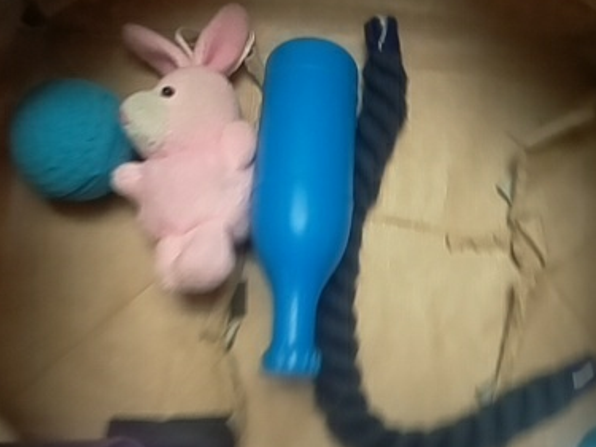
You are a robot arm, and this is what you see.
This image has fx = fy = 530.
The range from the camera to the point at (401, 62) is 21.2 cm.
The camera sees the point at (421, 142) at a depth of 21.0 cm.
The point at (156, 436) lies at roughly 18.4 cm from the camera.
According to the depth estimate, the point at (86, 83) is 18.7 cm from the camera.
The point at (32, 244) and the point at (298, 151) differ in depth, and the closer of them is the point at (298, 151).
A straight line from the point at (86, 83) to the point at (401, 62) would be 11.6 cm long.
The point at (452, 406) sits 18.7 cm from the camera.
